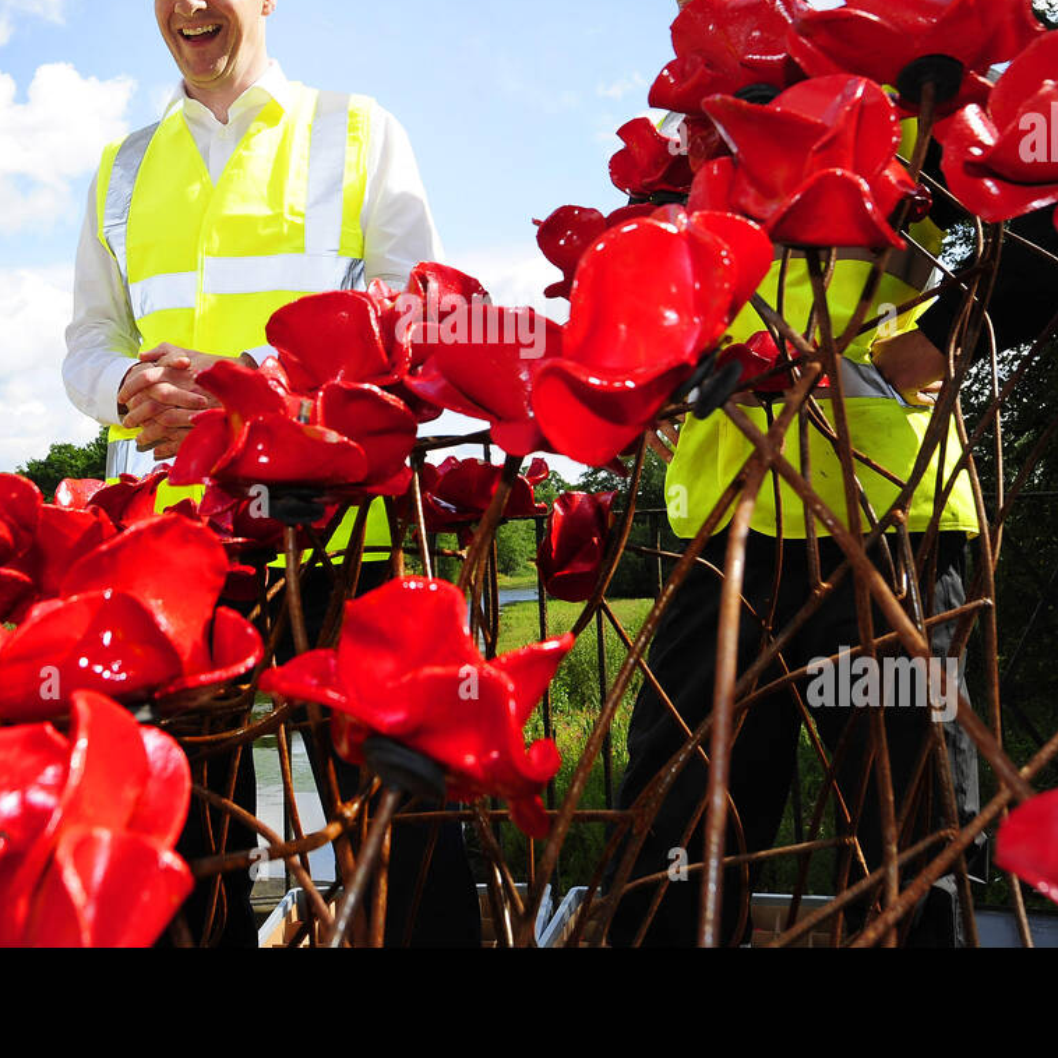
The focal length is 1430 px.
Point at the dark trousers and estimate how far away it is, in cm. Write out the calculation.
Pixel: (772, 740)
Edges: (681, 944), (877, 547)
Apparent span = √((877 - 681)² + (944 - 547)²) = 443 px
Physical span ≈ 65.0 cm
Depth = focal length · physical span / apparent span = 1430 · 65.0 / 443 = 209.8 cm
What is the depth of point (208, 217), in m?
2.658
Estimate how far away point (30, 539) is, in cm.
98.8
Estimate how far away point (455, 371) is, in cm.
91.8
